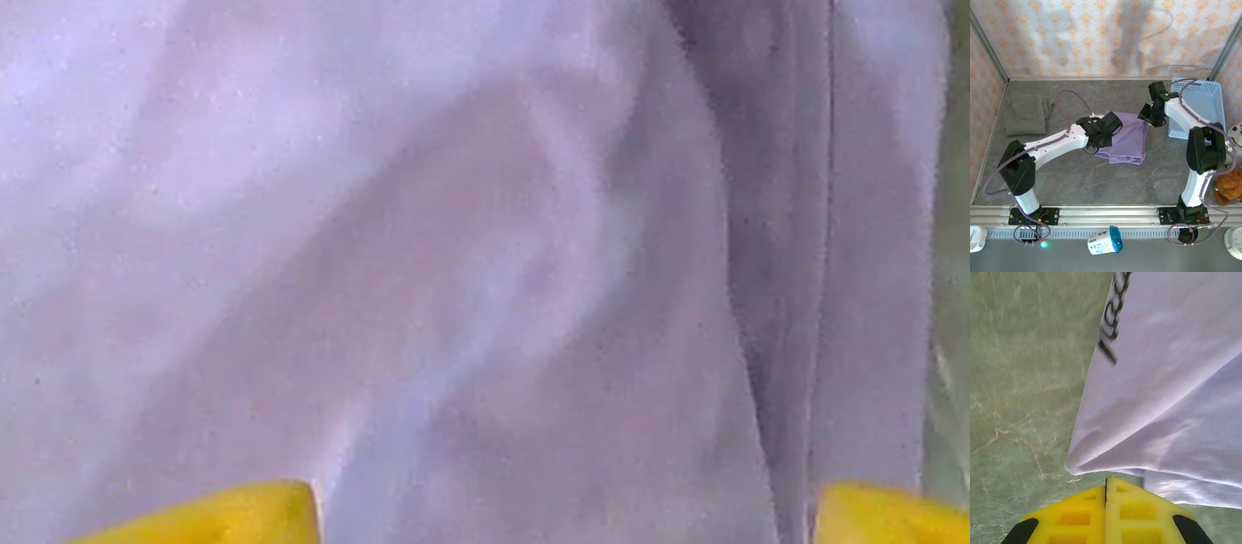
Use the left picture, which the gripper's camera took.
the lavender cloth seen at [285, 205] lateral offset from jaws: left: 4.1 cm
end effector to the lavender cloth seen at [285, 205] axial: 7.7 cm
